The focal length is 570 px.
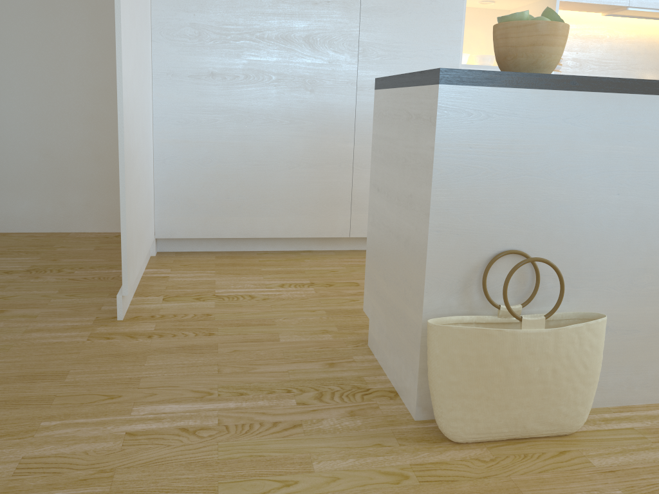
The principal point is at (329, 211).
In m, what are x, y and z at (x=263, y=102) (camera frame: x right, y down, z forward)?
(-0.36, -0.59, 3.10)

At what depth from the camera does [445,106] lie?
143cm

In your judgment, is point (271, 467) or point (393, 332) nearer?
point (271, 467)

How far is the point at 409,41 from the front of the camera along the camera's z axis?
3192 mm

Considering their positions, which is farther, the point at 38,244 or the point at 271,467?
the point at 38,244

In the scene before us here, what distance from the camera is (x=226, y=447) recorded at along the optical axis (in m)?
1.42

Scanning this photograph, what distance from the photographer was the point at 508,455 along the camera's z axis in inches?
56.3

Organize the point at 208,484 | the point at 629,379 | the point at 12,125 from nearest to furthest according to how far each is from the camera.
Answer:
the point at 208,484, the point at 629,379, the point at 12,125

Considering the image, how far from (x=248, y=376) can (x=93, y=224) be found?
7.44ft

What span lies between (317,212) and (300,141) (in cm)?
42

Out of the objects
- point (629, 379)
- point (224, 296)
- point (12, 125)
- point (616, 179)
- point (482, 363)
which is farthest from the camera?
point (12, 125)

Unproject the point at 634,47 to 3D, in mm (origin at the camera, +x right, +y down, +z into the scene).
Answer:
(2196, -1176, 4104)

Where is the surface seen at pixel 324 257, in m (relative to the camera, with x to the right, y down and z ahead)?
(-0.03, 0.27, 3.25)

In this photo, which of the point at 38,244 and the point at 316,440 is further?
the point at 38,244

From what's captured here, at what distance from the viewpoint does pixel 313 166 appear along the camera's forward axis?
3.22 m

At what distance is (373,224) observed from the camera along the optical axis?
200cm

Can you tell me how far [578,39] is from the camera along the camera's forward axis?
4.01m

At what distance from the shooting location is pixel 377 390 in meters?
1.73

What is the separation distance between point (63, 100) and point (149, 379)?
92.4 inches

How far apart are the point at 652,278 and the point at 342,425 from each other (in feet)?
3.21

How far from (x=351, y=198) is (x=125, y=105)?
1.50 metres

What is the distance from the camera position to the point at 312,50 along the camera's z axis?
3.10 metres

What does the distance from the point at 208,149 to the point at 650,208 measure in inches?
85.9
